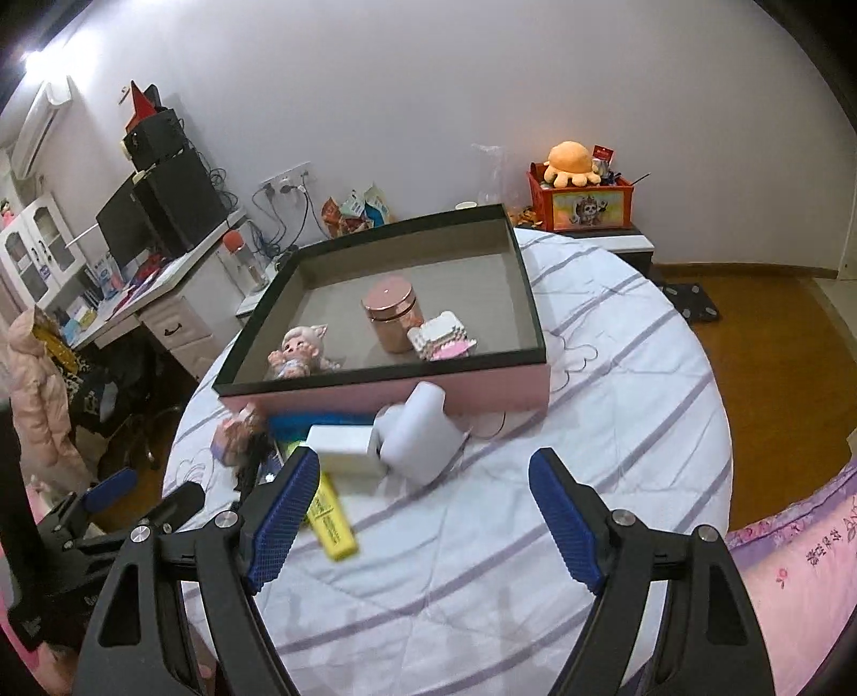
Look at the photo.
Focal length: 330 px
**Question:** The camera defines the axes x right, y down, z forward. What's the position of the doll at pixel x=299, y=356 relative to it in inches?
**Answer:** (-4.2, -0.4, 10.7)

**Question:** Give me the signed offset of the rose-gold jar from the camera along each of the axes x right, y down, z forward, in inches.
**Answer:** (-1.0, -1.9, 10.3)

